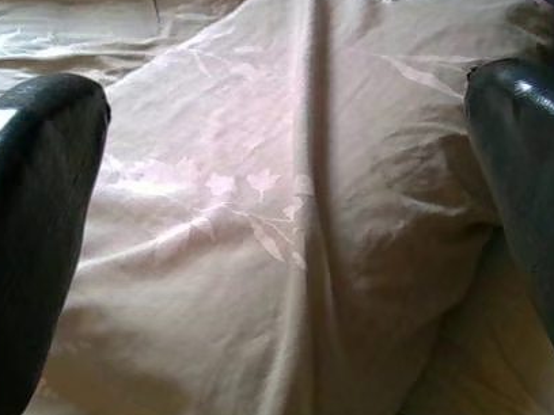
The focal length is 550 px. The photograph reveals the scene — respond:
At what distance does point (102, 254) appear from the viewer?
13.27 inches

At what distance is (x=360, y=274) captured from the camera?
1.073ft

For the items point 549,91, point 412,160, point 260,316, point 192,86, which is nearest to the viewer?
point 549,91

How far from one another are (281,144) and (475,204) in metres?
0.15

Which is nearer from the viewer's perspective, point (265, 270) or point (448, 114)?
point (265, 270)

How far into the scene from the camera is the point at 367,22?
552 millimetres

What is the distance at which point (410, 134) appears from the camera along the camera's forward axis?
404 mm

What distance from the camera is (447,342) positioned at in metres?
0.40

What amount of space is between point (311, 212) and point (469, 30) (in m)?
0.30

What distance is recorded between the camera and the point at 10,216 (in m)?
0.06

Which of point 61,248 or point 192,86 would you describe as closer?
point 61,248

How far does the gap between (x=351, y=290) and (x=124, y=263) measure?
0.13 m

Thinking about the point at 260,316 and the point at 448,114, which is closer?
the point at 260,316

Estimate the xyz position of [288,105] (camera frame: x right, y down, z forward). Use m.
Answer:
(0.009, -0.085, 0.446)

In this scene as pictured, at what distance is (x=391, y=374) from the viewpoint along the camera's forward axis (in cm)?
34.4

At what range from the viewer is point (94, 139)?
0.306 feet

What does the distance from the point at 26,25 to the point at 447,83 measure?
25.90 inches

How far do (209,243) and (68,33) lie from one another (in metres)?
0.60

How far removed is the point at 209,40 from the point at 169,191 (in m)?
0.25

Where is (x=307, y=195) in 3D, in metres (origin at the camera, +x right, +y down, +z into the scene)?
(0.018, -0.007, 0.334)

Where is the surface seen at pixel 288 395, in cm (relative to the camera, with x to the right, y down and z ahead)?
(0.5, 9.0, 27.2)

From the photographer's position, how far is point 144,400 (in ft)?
0.95

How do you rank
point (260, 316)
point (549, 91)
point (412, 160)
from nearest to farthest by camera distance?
point (549, 91), point (260, 316), point (412, 160)
